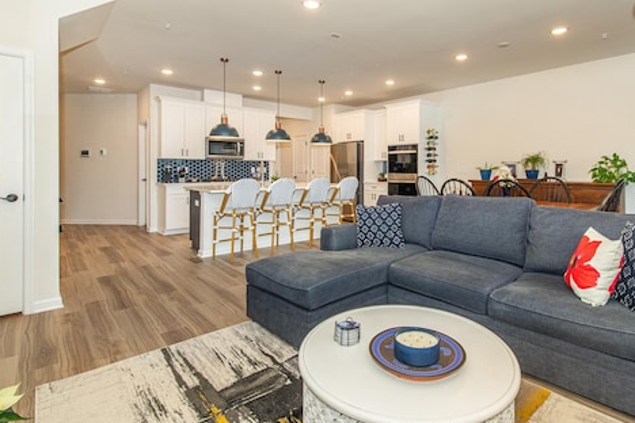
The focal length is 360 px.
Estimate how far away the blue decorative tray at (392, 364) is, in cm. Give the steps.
Opposite edges: (369, 352), (466, 353)
Actual size ≈ 37.1 cm
Size in the image = √((466 − 369)² + (353 − 352)²) = 97 px
Distance = focal length × actual size / size in the image = 360 × 37.1 / 97 = 137.7 cm
